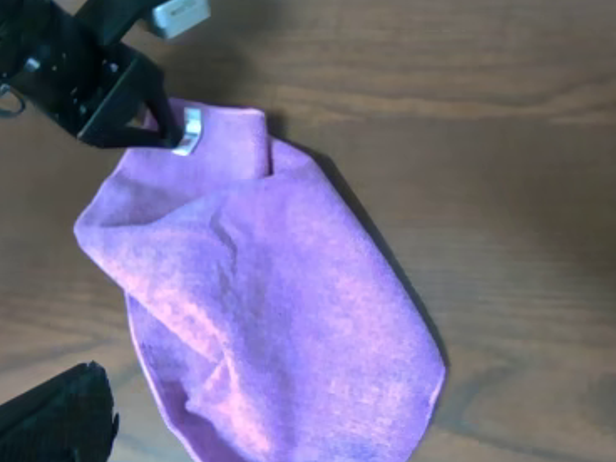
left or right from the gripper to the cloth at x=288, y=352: Left
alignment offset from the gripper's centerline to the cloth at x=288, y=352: Left by 50 millimeters, down by 151 millimeters
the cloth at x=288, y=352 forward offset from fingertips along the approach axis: 201 millimeters
